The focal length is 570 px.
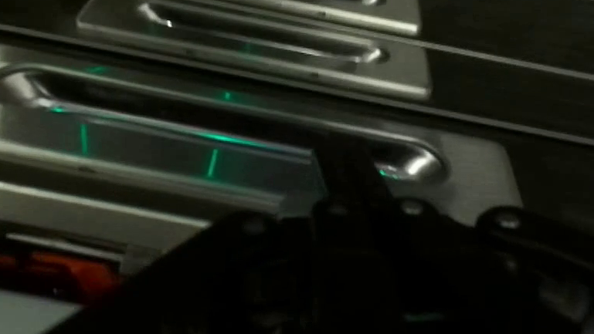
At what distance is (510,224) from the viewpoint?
4.72 inches

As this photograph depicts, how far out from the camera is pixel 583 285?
111 millimetres

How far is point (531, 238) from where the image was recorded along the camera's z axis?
0.381ft

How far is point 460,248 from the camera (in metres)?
0.106
